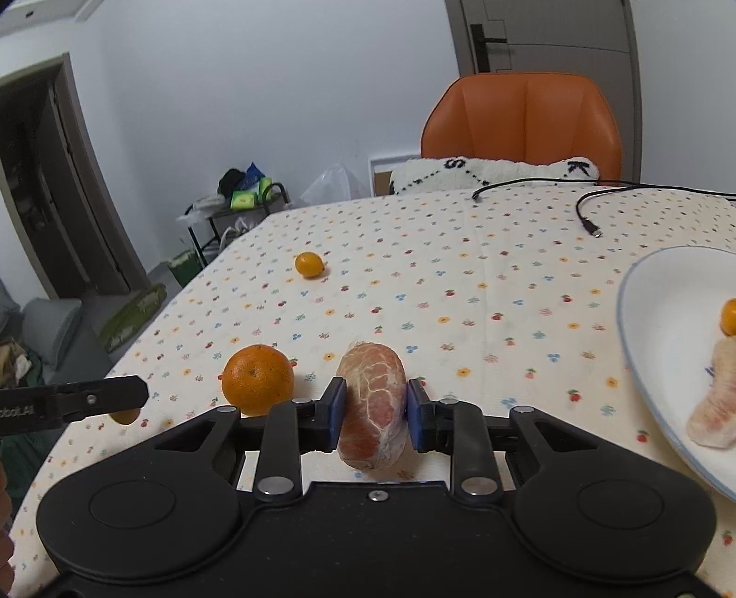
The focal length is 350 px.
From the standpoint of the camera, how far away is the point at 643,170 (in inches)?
46.87

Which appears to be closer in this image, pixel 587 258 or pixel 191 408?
pixel 191 408

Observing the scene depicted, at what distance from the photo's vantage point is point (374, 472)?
0.497 ft

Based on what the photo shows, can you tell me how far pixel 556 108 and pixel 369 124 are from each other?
1.086m

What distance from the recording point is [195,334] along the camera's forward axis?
28.8cm

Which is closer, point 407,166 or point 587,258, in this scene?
point 587,258

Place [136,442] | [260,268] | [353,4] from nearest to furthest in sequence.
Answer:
1. [136,442]
2. [260,268]
3. [353,4]

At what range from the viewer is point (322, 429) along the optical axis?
9.4 centimetres

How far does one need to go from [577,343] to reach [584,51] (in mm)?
1621

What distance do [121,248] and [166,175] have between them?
721mm

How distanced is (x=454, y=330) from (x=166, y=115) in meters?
2.289

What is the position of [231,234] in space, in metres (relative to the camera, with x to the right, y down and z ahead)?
(-0.736, -0.349, 1.748)

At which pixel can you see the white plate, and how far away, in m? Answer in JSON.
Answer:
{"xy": [666, 330], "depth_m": 0.156}

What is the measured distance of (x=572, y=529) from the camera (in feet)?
0.126

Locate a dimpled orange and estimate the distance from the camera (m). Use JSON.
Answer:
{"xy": [258, 385], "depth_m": 0.179}

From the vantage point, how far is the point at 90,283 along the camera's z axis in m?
2.535

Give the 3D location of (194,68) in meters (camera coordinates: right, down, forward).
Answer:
(-1.000, -1.309, 1.476)

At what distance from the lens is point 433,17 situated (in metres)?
1.136

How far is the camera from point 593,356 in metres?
0.172
